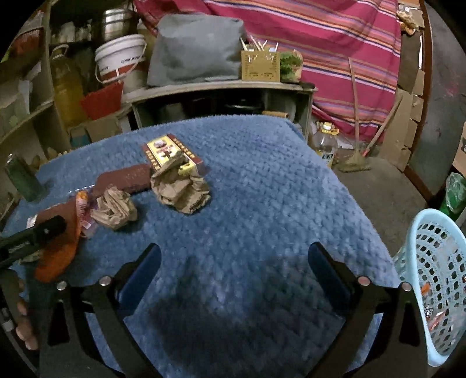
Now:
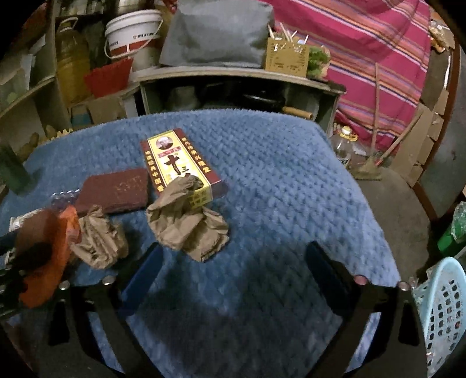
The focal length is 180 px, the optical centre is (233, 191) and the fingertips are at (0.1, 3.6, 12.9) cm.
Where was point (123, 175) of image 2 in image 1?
[129, 169]
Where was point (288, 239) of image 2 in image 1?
[256, 194]
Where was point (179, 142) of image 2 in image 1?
[171, 142]
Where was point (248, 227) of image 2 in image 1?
[225, 190]
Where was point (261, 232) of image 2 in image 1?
[234, 192]
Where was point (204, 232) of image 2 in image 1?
[192, 194]
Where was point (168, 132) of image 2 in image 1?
[162, 137]
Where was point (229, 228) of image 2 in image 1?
[210, 191]
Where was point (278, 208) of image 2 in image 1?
[248, 176]
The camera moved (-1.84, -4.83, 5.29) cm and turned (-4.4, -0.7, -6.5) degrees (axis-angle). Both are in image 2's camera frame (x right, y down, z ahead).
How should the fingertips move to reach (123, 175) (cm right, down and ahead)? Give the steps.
Match in image 1: (129, 169)
Lens distortion: too large to triangulate
Estimated depth ≈ 17.2 cm
Right of the camera ≈ -12.3 cm
Down from the camera ≈ -1.7 cm
Offset = (right, down, depth) - fingertips = (-12.3, -1.7, 17.2) - (0.1, 3.6, 12.9) = (-12.4, -5.3, 4.3) cm
Is that point where the fingertips would close? no
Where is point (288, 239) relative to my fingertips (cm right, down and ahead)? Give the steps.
Match in image 1: (256, 194)
Lens distortion: small
Without the rotation = (256, 194) rotated by (4.4, 0.7, 6.5) degrees = (259, 183)
Shift in y = 183 - 239 = -56 px
Pixels from centre = 183 - 191 = -8 px
Depth = (focal length × move down - pixels from centre × move ahead) / shift = (180 × (-4.83) - (-8) × 5.29) / (-56) = (-869.4 - (-42.32)) / (-56) = -827.08 / (-56) = 14.8 cm
Right of the camera ≈ 4.8 cm
Down from the camera ≈ 4.2 cm
Offset = (right, down, depth) - fingertips = (4.8, 4.2, 14.8) - (0.1, 3.6, 12.9) = (4.7, 0.6, 1.9) cm
Is that point where the fingertips would close? no
